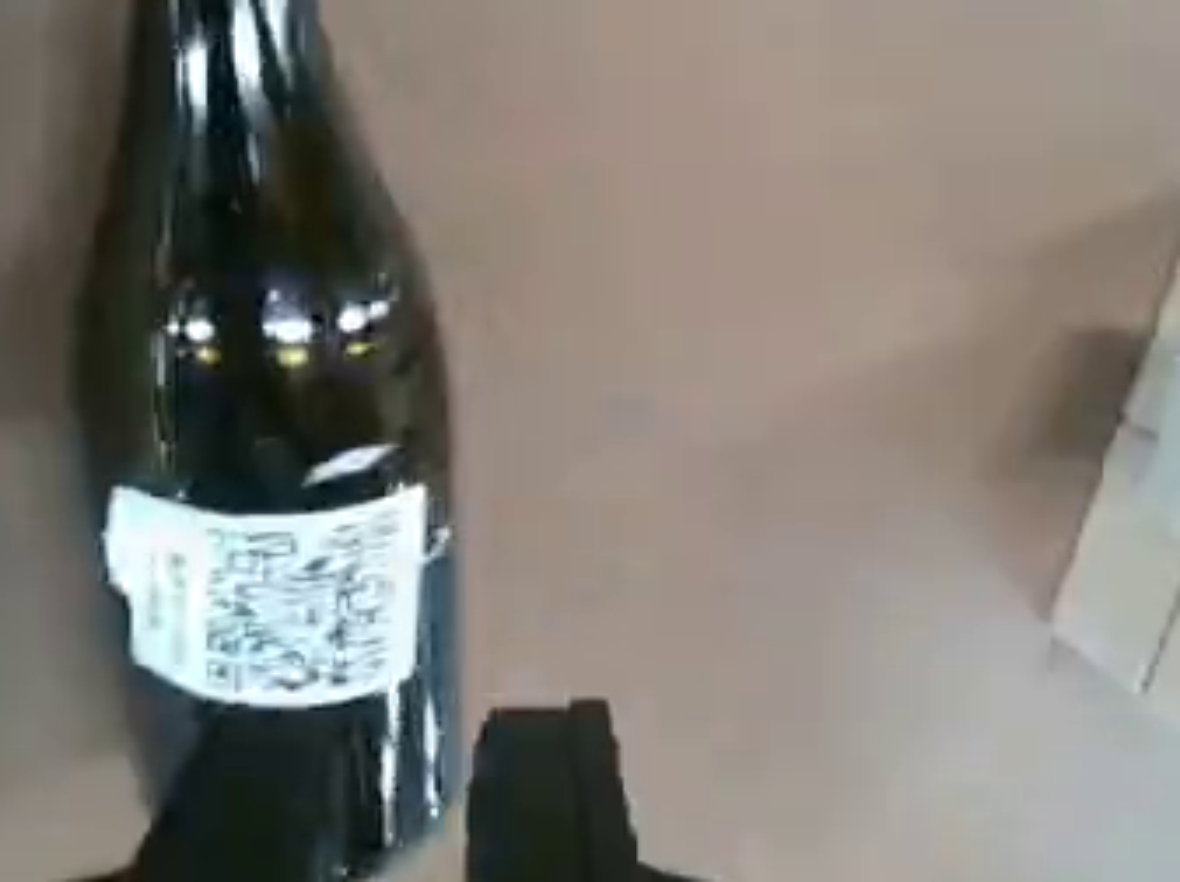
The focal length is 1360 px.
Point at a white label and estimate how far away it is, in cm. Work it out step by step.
Location: (257, 610)
Opposite edges: (128, 599), (418, 596)
Apparent span = sqrt((418 - 128)^2 + (599 - 596)^2) = 290 px
Physical span ≈ 6.3 cm
Depth = focal length * physical span / apparent span = 1360 * 6.3 / 290 = 29.5 cm
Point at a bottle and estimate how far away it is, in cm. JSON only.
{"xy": [257, 337], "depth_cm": 27.4}
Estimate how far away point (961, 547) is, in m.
0.521
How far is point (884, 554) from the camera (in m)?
0.503
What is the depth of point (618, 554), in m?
0.442
